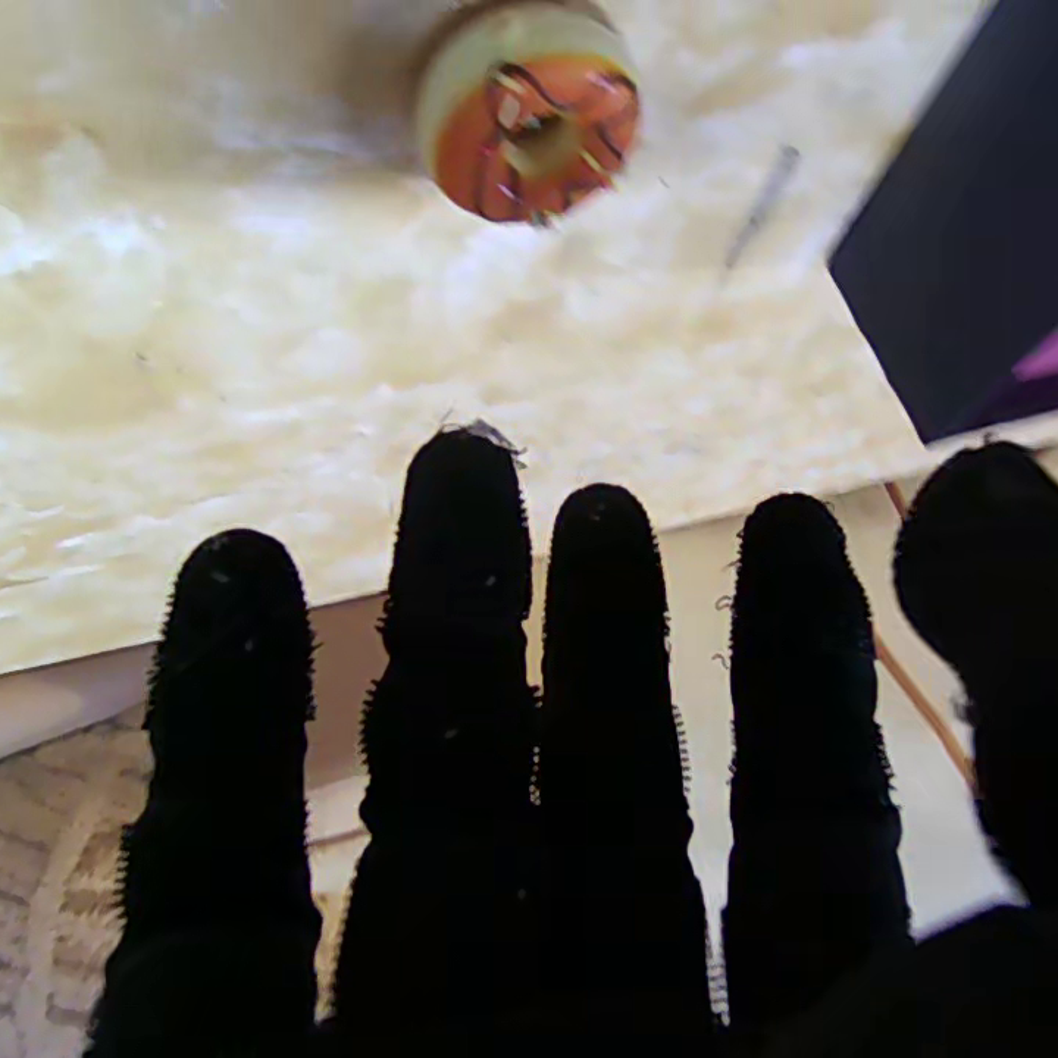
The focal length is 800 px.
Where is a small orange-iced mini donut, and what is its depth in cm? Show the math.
Pixel: (528, 112)
Endpoints: (418, 113), (639, 113)
Span in the image = 639 - 418 = 221 px
Real span ≈ 4.5 cm
Distance from the camera = focal length × real span / span in the image = 800 × 4.5 / 221 = 16.3 cm
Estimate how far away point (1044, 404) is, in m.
0.27
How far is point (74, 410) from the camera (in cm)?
21.8
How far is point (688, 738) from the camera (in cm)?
44.2
